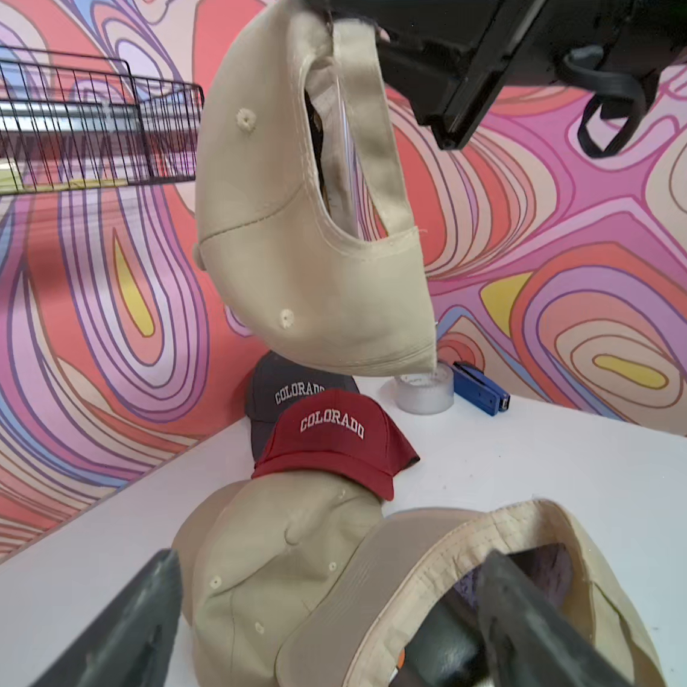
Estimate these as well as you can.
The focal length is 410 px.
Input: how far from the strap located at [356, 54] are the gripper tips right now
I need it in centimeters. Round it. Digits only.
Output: 17
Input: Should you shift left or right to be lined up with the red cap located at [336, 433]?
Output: right
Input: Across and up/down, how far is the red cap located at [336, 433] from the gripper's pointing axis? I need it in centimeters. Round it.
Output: right by 1; down by 22
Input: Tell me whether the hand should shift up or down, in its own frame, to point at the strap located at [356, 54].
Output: up
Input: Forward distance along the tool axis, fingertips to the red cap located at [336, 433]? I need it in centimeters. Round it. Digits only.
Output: 33
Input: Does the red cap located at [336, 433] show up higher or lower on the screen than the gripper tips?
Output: higher
